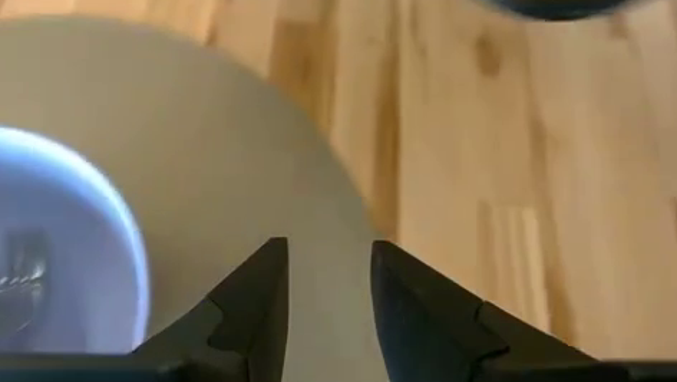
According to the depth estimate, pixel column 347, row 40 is 32.0 centimetres from the camera.
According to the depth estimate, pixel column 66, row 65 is 27.3 centimetres from the camera.
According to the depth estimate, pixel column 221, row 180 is 26.7 centimetres from the camera.
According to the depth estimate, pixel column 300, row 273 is 25.7 centimetres from the camera.
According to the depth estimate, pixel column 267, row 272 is 8.5 centimetres from the camera.
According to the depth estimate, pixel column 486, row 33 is 34.4 centimetres from the camera.
